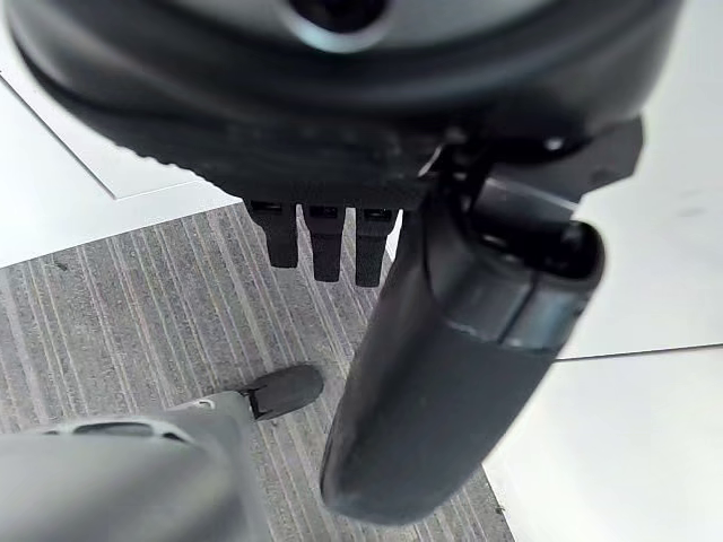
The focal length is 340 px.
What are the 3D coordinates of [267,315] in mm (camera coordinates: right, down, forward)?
(-177, 50, 548)

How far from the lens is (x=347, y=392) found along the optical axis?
2.95 inches

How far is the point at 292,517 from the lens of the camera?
52.8 centimetres

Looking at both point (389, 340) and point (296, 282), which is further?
point (296, 282)

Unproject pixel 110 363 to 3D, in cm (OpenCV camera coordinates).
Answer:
(-39.3, 11.6, 50.2)

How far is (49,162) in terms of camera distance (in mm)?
380

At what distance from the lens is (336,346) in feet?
1.845

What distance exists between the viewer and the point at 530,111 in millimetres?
51

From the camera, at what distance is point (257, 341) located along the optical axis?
539 millimetres

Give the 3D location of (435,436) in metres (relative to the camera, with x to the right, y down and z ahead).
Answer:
(0.011, 0.028, 0.063)

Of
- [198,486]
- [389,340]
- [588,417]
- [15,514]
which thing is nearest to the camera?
[389,340]

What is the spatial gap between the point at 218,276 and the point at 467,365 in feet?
1.823

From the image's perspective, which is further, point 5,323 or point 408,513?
point 5,323

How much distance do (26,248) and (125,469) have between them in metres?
0.515

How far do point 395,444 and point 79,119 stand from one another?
0.077 m

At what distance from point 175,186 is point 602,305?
541 mm

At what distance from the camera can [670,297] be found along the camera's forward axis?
0.223m

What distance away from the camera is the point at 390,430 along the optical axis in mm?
65

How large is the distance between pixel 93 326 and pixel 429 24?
637 millimetres

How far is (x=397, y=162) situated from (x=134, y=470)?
0.203 m

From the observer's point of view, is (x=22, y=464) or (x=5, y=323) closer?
(x=22, y=464)

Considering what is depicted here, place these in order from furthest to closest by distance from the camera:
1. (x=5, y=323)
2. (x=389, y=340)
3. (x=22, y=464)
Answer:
(x=5, y=323), (x=22, y=464), (x=389, y=340)

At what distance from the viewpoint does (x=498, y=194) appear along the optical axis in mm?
54
